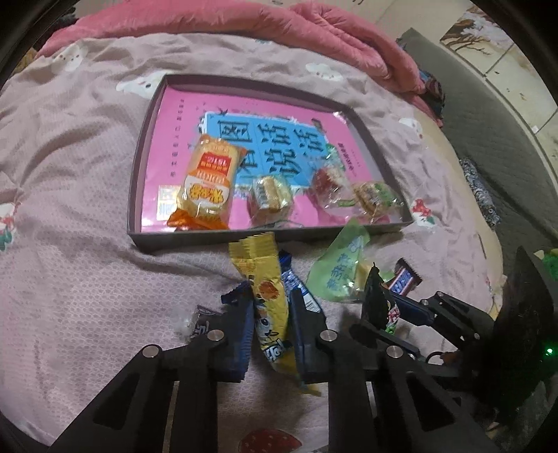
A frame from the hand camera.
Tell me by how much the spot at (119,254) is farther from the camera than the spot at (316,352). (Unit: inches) approx. 2.0 inches
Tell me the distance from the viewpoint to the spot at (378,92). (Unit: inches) approx. 19.4 inches
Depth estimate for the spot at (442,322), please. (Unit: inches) approx. 5.1 inches
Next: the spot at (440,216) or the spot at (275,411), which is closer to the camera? the spot at (275,411)
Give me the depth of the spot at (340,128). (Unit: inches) approx. 11.9 inches
